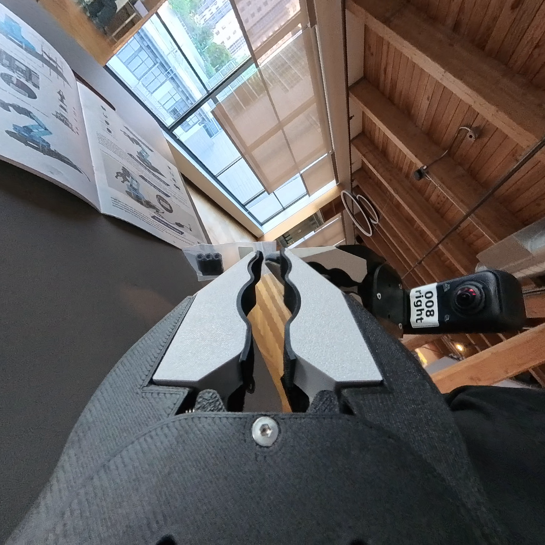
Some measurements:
Range to the spot at pixel (197, 111)?
345.1 cm
From the camera's point of view, is the spot at pixel (433, 324) more than 30 cm away?
No
Checking: how far is the spot at pixel (200, 299) from the spot at pixel (433, 324)?
20.4 cm
Could you estimate how far the spot at pixel (200, 299) is from the camera?
9.4 cm
Depth estimate for the spot at pixel (22, 343), please.
13.1 cm
Looking at this photo, what's the depth of the spot at pixel (118, 8)?
189.2 cm
Camera-to-spot at pixel (390, 329) range?
21.2 cm
